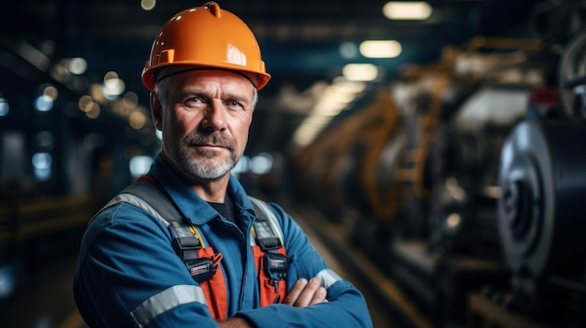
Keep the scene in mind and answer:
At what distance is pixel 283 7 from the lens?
9953 millimetres

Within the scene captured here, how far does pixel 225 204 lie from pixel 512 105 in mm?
4910

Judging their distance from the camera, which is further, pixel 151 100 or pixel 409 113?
pixel 409 113

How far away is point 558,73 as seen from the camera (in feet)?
13.6

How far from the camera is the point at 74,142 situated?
24.4 m

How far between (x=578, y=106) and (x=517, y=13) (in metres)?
3.00

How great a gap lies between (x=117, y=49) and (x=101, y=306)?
9554 millimetres

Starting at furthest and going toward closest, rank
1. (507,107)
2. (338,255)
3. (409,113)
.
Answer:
1. (338,255)
2. (409,113)
3. (507,107)

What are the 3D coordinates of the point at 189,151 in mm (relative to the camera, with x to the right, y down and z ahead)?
(-340, -40, 1894)

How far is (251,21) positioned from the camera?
10.2 m

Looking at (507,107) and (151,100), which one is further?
(507,107)

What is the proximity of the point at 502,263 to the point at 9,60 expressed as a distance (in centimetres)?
791

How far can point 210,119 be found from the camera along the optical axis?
189cm

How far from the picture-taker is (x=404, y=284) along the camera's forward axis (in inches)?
302

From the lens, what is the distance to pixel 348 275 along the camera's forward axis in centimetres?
995

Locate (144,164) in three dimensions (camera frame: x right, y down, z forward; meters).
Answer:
(-8.94, 0.00, 34.72)

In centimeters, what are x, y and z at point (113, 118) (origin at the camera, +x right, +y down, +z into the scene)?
(-537, -137, 1725)

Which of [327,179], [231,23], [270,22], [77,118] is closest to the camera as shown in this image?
[231,23]

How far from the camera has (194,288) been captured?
1638 millimetres

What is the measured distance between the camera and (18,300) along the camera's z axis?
288 inches

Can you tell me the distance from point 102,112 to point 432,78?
34.5 ft

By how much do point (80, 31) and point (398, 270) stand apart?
639 centimetres

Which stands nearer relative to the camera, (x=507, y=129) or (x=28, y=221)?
(x=507, y=129)
